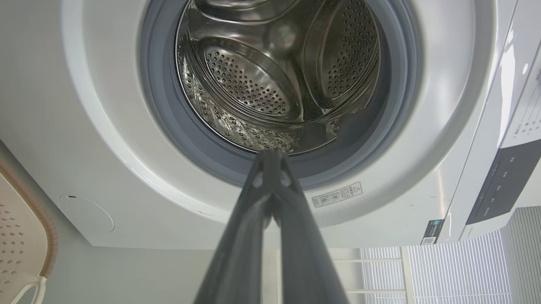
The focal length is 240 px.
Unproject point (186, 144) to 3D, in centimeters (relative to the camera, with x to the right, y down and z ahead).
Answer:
(-12.6, -1.1, 36.1)

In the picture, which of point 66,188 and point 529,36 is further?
point 66,188

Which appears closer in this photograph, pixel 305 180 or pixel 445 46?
pixel 445 46

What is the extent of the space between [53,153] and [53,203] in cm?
15.6

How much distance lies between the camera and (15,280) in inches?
12.53

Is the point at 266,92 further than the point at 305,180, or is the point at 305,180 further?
the point at 266,92

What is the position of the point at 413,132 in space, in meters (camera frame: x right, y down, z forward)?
(0.191, -0.026, 0.314)

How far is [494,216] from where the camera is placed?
1.250 feet

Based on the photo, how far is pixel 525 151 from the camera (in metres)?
0.307

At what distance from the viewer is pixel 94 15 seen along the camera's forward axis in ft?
0.881

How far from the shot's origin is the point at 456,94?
275mm

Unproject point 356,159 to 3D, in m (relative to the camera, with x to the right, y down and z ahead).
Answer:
(0.125, 0.011, 0.346)

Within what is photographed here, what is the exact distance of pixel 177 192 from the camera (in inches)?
16.35

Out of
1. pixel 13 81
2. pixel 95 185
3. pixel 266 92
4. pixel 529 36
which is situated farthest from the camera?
pixel 266 92

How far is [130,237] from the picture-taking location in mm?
494

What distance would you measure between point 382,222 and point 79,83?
1.586 ft

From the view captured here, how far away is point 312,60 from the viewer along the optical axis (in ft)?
2.117

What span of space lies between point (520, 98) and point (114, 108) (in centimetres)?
52.0

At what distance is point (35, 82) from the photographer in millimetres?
306

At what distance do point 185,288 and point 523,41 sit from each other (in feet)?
3.674

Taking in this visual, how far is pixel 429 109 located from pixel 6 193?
0.556m

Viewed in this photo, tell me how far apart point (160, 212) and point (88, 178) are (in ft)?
0.423

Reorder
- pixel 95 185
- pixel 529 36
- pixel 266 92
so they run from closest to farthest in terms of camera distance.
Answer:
1. pixel 529 36
2. pixel 95 185
3. pixel 266 92
